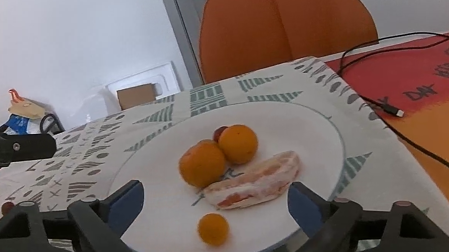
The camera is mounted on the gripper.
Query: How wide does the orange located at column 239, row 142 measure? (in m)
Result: 0.034m.
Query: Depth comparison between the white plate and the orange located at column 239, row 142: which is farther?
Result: The orange.
